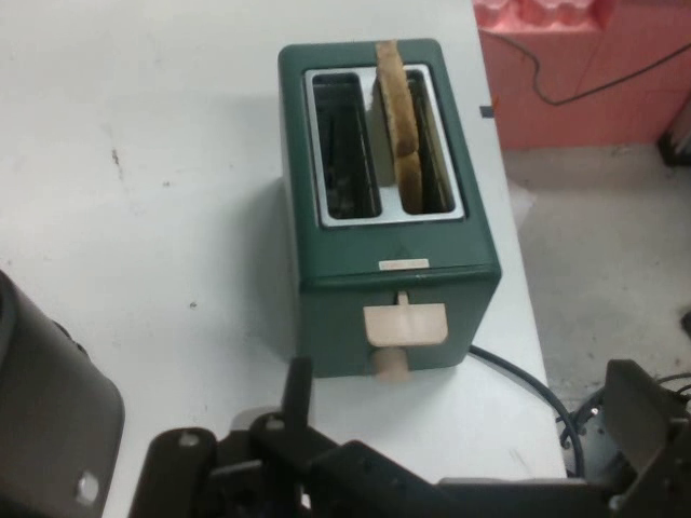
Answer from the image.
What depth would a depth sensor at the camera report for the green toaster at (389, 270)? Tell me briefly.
Close to 15.8 inches.

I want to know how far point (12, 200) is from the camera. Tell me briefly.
The depth is 24.2 inches.

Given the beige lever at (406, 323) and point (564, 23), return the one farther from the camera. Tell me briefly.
Point (564, 23), by depth.

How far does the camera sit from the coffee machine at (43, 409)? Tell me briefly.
About 14.5 inches from the camera.

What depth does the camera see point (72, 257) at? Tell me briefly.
It's 23.0 inches away.

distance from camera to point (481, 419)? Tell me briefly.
I'd say 20.6 inches.

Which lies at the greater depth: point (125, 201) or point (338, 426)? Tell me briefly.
The farther one is point (125, 201).

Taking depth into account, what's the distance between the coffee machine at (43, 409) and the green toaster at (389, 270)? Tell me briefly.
Around 8.4 inches.

